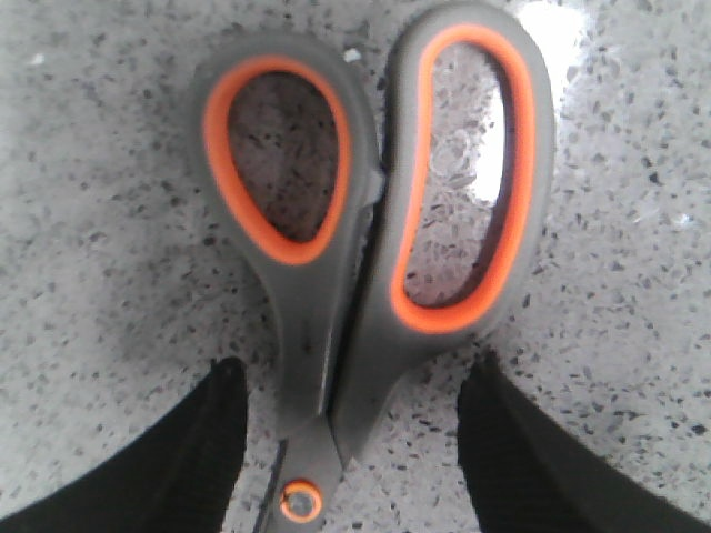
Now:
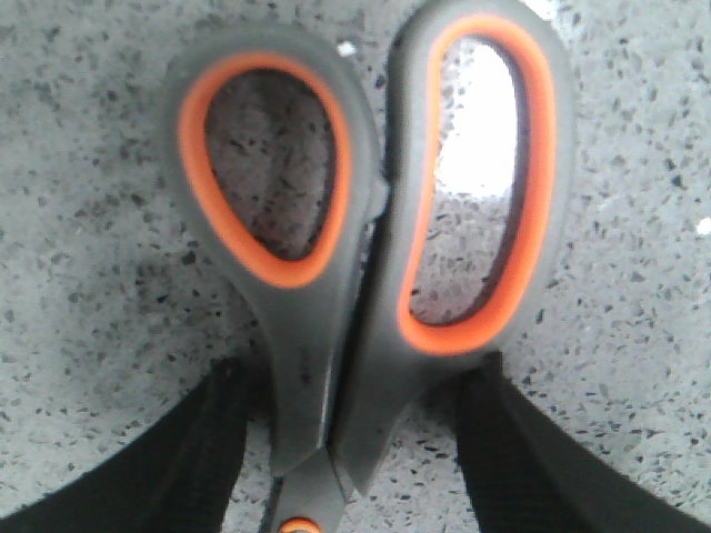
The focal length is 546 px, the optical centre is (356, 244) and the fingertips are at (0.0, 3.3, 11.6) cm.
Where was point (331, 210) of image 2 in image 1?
[333, 196]
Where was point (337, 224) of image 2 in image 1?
[336, 209]
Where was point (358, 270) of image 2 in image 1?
[357, 252]
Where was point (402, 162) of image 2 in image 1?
[397, 154]
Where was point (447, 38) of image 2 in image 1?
[437, 44]
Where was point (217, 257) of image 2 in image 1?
[233, 237]
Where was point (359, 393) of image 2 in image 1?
[356, 366]
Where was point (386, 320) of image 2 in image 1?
[380, 299]
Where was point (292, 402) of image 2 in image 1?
[296, 371]
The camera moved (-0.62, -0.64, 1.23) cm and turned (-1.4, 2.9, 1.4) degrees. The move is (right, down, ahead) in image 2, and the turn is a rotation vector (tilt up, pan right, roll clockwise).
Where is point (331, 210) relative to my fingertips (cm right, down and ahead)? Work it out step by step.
Same point in image 1: (333, 196)
Lens distortion: small
Corrected for the turn = (333, 196) rotated by (1.4, -2.9, -1.4) degrees = (304, 183)
Disparity in x = 304 - 331 = -27 px
Pixels from centre = 304 - 356 = -52 px
Depth = (focal length * move right - pixels from centre * move ahead) / disparity = (546 * (-0.62) - (-52) * 1.23) / (-27) = (-338.52 - (-63.96)) / (-27) = -274.56 / (-27) = 10.2 cm
Right of the camera = (x - centre x) * depth / focal length = (331 - 356) * 10.2 / 546 = -0.5 cm
Down from the camera = (y - centre y) * depth / focal length = (210 - 244) * 10.2 / 546 = -0.6 cm
From the fingertips = (right, down, depth) - fingertips = (-0.5, -0.6, 10.2) - (0.0, 3.3, 11.6) = (-0.5, -3.9, -1.4) cm
Between the fingers? no
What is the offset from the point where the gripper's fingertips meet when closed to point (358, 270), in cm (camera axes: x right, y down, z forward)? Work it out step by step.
Same point in image 1: (357, 252)
Lens distortion: small
Corrected for the turn = (357, 252) rotated by (1.4, -2.9, -1.4) degrees = (329, 239)
Disparity in y = 239 - 270 = -31 px
Pixels from centre = 239 - 244 = -5 px
Depth = (focal length * move down - pixels from centre * move ahead) / disparity = (546 * (-0.64) - (-5) * 1.23) / (-31) = (-349.44 - (-6.15)) / (-31) = -343.29 / (-31) = 11.1 cm
Right of the camera = (x - centre x) * depth / focal length = (358 - 356) * 11.1 / 546 = 0.0 cm
Down from the camera = (y - centre y) * depth / focal length = (270 - 244) * 11.1 / 546 = 0.5 cm
From the fingertips = (right, down, depth) - fingertips = (0.0, 0.5, 11.1) - (0.0, 3.3, 11.6) = (0.0, -2.8, -0.5) cm
Between the fingers? no
